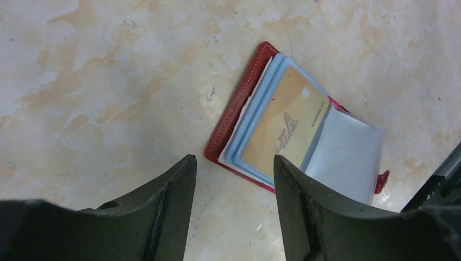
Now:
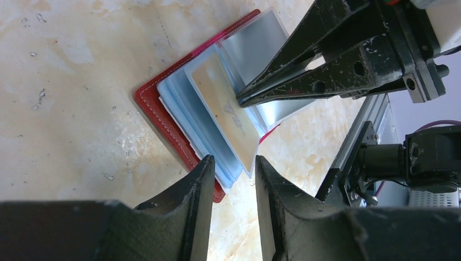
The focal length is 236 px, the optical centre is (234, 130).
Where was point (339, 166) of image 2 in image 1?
[445, 174]
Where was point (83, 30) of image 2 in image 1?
[237, 45]
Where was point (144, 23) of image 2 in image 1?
[276, 35]
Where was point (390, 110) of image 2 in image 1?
out of view
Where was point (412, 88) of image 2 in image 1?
moved
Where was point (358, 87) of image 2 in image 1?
moved
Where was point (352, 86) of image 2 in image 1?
moved
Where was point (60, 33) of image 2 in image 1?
[224, 49]
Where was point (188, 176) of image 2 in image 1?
on the gripper
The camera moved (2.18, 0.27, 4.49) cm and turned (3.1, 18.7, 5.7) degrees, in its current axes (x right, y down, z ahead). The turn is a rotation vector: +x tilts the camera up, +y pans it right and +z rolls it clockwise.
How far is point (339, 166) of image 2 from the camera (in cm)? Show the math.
Same point in image 1: (445, 174)
Lens distortion: small
With the camera's turn undone = (445, 174) rotated by (-3.1, -18.7, -5.7) degrees = (339, 164)
Shift in y = 164 − 166 = -2 px, too small to triangulate
Estimated depth ≈ 36.3 cm
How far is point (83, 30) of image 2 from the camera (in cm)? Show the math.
Same point in image 1: (237, 45)
Lens distortion: small
With the camera's turn undone = (237, 45) rotated by (-3.1, -18.7, -5.7) degrees = (150, 59)
Shift in x = 150 − 83 = 67 px
Pixels from centre = 150 − 234 = -84 px
Depth = (focal length × move right − pixels from centre × move ahead) / shift = (236 × 2.18 − (-84) × 4.49) / 67 = (514.48 − (-377.16)) / 67 = 891.64 / 67 = 13.3 cm
